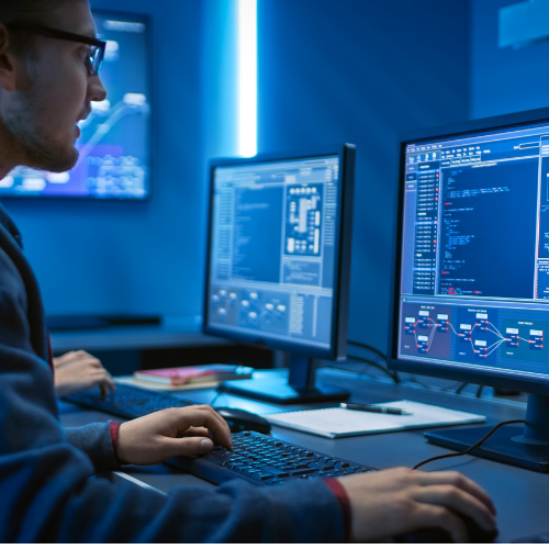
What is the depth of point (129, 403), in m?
1.349
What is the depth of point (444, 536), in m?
0.656
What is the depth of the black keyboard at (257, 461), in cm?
89.6
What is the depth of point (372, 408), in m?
1.331
